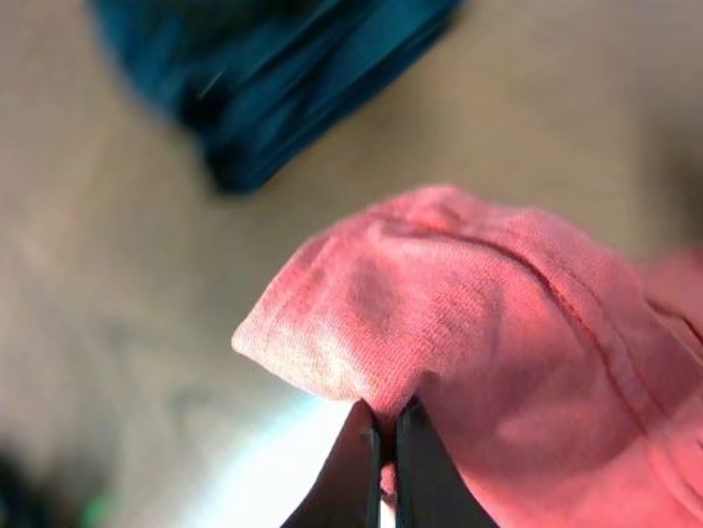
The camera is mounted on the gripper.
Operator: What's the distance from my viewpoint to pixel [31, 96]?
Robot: 0.544 metres.
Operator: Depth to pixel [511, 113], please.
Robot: 0.353 metres or so.
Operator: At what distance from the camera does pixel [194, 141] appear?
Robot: 0.377 metres from the camera.
